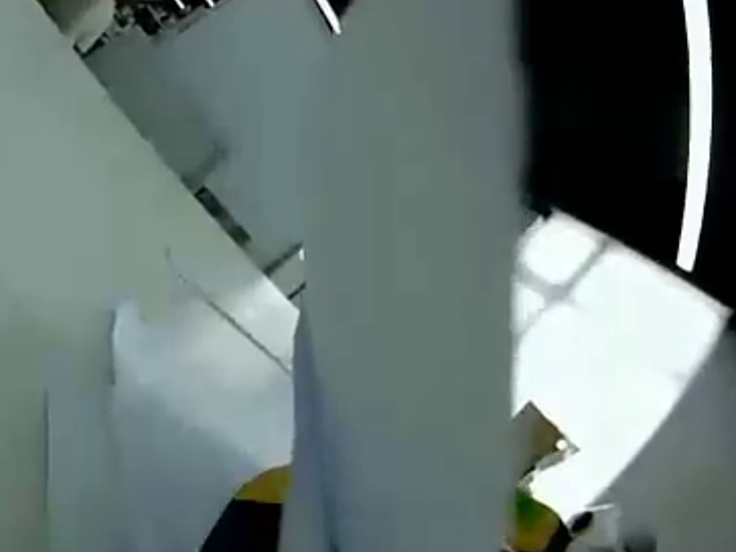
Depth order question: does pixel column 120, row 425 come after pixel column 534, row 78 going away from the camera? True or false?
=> False
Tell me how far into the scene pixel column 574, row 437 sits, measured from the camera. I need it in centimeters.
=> Approx. 227 cm
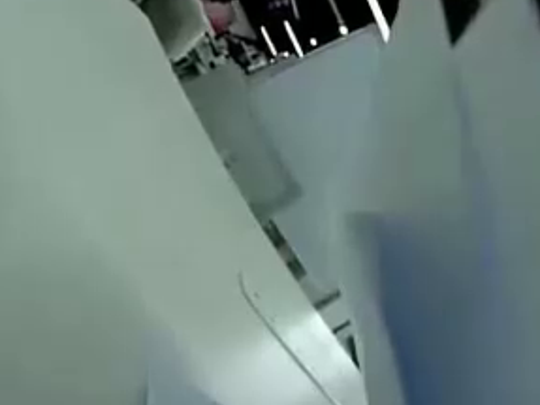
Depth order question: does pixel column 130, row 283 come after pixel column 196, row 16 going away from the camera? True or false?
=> False
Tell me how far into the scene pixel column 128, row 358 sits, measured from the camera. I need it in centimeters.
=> Approx. 16 cm
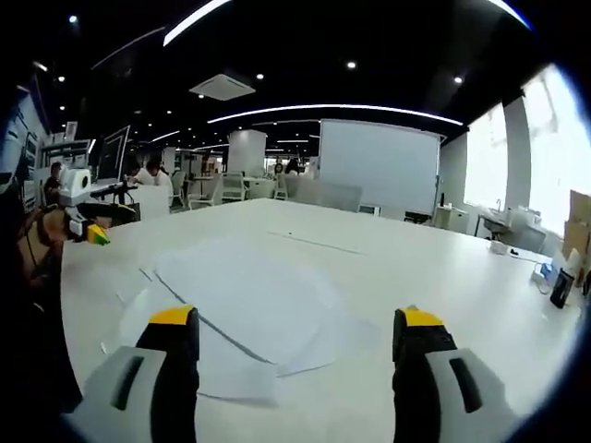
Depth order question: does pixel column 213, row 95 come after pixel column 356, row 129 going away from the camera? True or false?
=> True
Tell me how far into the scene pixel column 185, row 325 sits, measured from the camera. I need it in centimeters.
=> Approx. 8 cm
